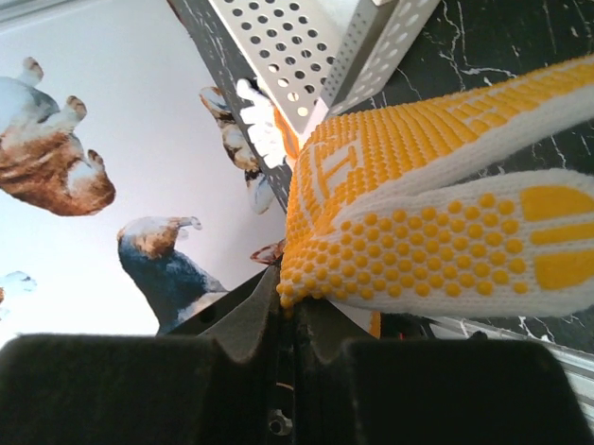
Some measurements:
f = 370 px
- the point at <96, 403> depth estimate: 2.9 cm
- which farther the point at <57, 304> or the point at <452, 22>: the point at <57, 304>
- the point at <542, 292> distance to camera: 9.2 cm
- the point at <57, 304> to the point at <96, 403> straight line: 80.4 cm
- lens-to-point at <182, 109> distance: 78.3 cm
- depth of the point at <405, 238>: 10.6 cm
